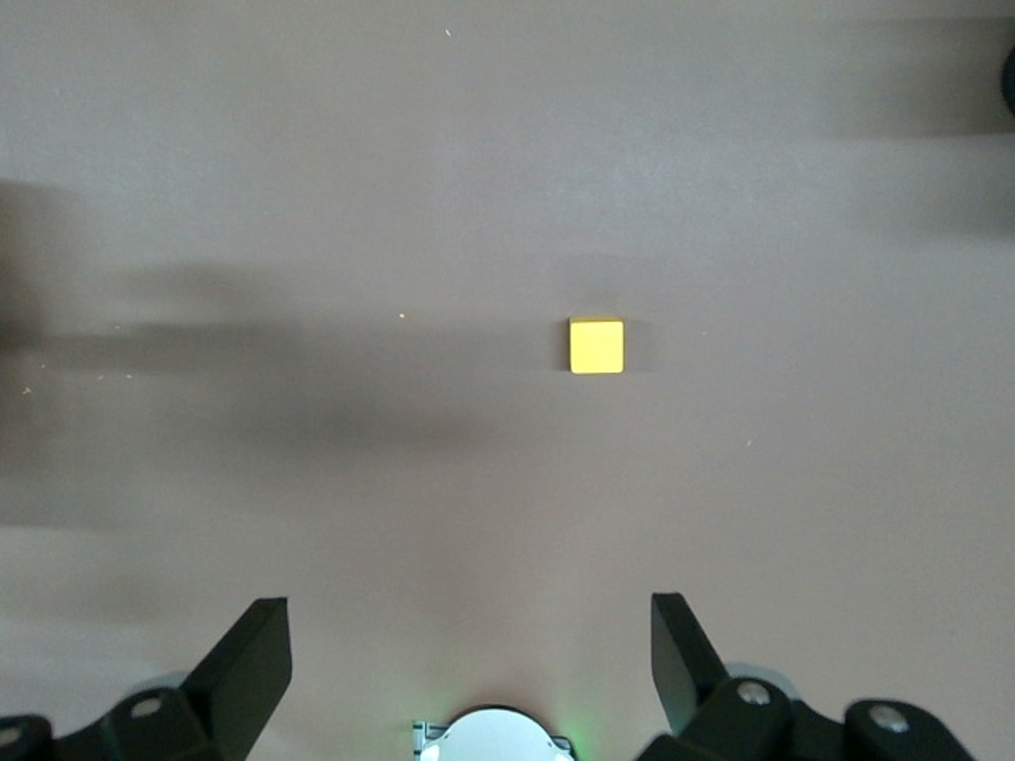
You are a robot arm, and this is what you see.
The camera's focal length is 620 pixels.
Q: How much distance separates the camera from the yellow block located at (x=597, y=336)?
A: 589 millimetres.
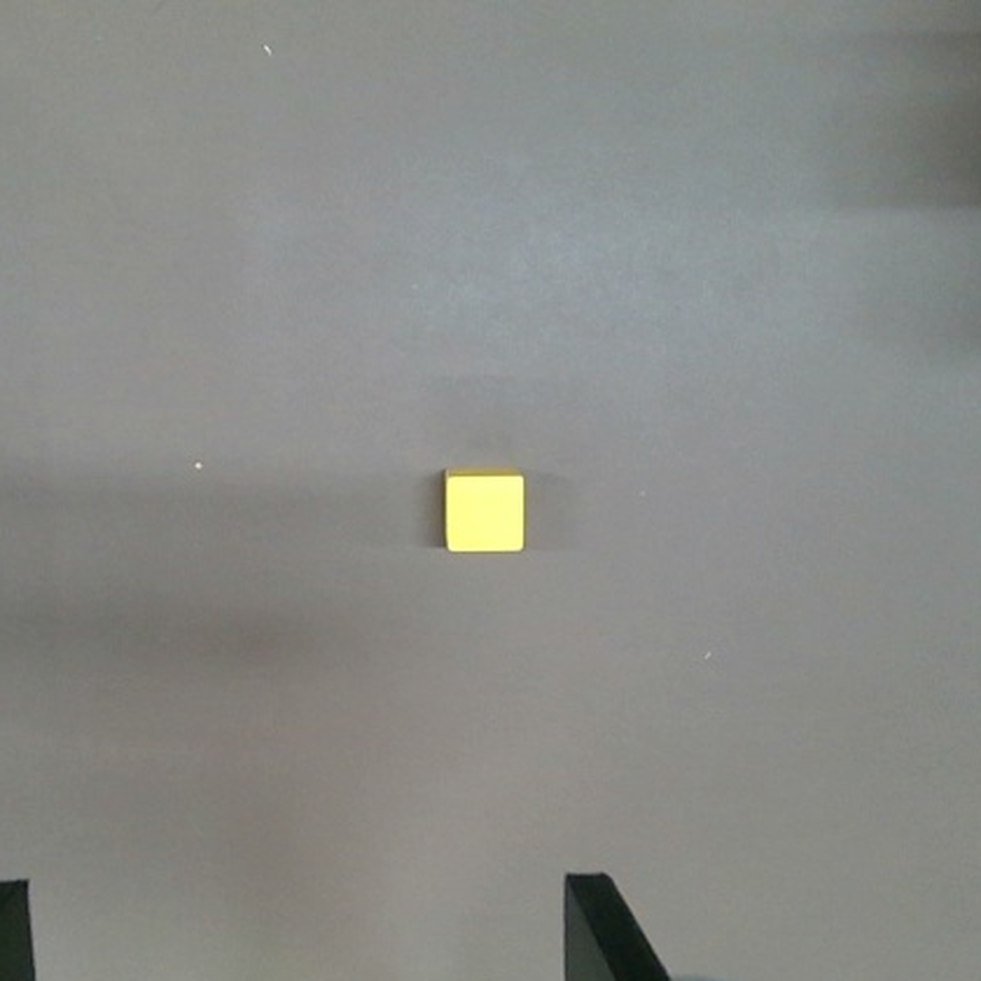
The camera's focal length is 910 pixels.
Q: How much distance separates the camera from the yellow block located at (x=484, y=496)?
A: 590 millimetres.
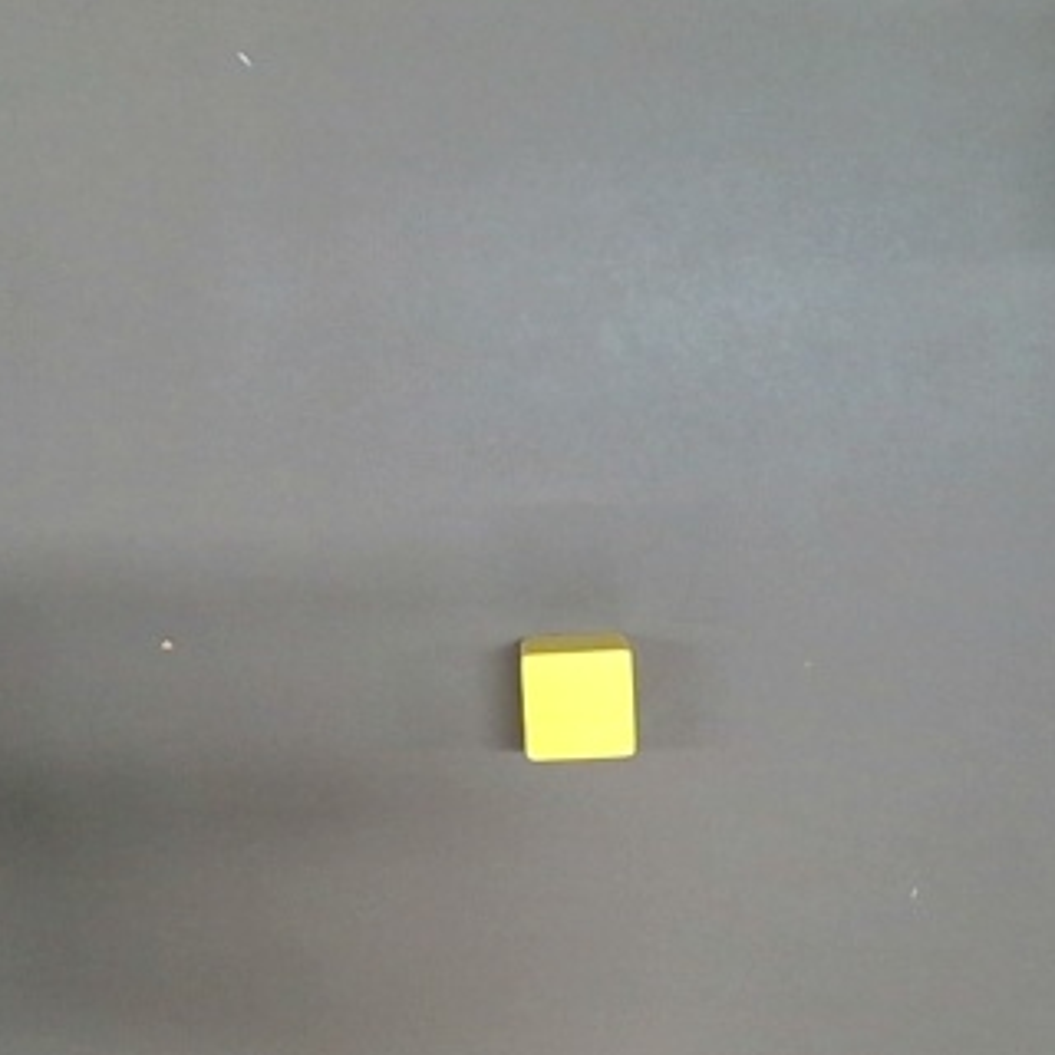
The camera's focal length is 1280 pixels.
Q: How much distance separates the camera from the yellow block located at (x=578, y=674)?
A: 576 millimetres.
